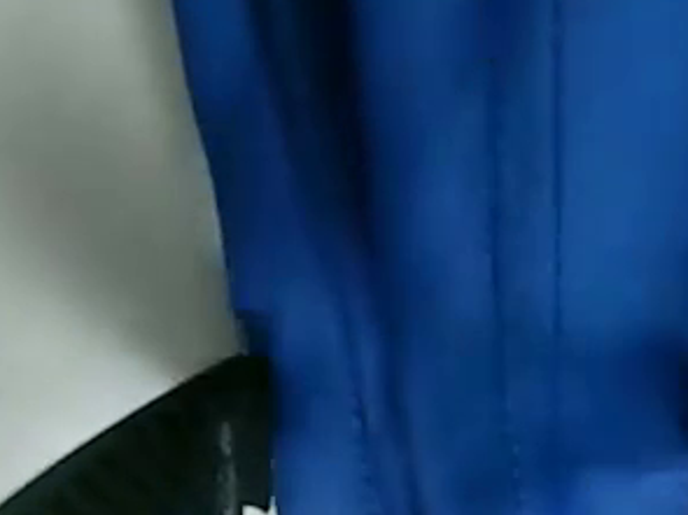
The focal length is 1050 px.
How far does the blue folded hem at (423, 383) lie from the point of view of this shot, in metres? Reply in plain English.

Roughly 0.111 m.

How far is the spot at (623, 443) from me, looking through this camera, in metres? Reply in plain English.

Close to 0.117 m.

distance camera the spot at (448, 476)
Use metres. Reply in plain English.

Close to 0.114 m.

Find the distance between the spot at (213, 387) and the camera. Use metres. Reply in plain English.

Around 0.113 m.

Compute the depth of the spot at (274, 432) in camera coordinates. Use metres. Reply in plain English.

Somewhere near 0.118 m.

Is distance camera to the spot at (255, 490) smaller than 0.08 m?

Nope.

